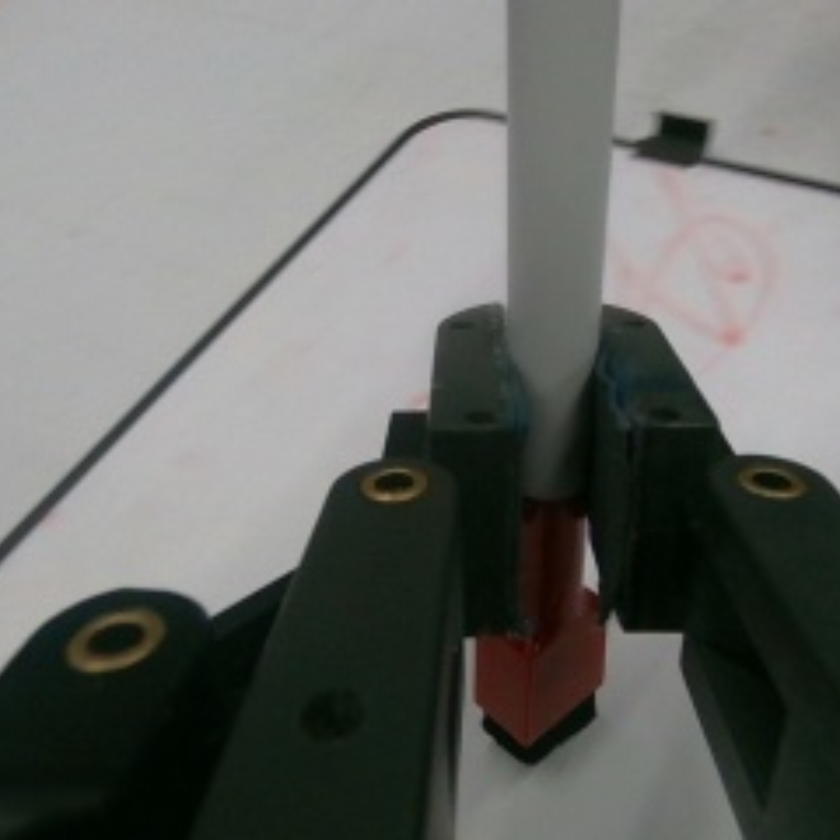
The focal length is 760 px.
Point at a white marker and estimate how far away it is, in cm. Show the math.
Pixel: (547, 253)
Edges: (509, 250), (600, 250)
Size in pixels = 600 − 509 = 91 px
Actual size ≈ 1.1 cm
Depth = focal length × actual size ÷ size in pixels = 760 × 1.1 ÷ 91 = 9.2 cm
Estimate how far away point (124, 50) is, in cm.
27.8
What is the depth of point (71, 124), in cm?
24.7
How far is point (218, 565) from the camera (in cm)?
13.9
